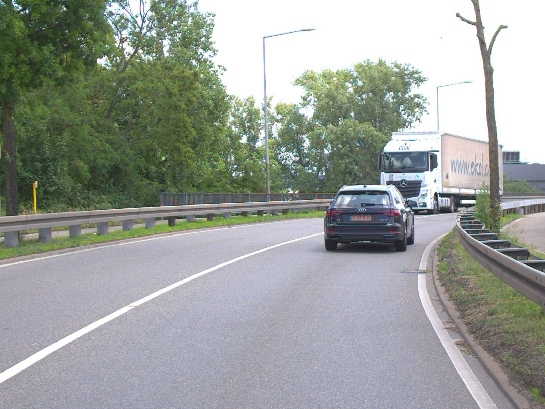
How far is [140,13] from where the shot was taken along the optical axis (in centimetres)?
4304

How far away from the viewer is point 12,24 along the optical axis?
23477 millimetres

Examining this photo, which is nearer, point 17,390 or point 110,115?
point 17,390

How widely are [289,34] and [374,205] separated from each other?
3239 centimetres

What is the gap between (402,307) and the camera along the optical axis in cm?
1452

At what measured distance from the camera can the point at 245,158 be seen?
187 feet

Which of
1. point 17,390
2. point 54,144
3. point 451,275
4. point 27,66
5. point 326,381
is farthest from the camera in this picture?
point 54,144

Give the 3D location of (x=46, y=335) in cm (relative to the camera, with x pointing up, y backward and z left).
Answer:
(-129, -1161, 225)

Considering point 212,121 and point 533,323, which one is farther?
point 212,121

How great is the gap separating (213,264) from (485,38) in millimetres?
7622

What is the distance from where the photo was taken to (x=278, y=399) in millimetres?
8407

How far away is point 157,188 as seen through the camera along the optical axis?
44607 millimetres

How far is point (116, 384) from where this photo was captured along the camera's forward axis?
8780 millimetres

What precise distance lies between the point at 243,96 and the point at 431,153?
14.3 m

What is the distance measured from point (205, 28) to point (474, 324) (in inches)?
1468

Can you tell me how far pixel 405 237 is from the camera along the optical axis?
24.1 m

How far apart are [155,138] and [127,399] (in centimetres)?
3566

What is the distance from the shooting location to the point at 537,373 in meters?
8.84

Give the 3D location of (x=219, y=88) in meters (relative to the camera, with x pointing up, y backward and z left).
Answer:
(4.59, -46.41, 2.11)

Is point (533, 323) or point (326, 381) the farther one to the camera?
point (533, 323)

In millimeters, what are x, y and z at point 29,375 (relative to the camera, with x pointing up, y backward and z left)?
(-1325, -9161, 1905)

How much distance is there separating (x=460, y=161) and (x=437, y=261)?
123 ft

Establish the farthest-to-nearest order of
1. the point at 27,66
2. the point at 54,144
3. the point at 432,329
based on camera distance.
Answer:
the point at 54,144 → the point at 27,66 → the point at 432,329
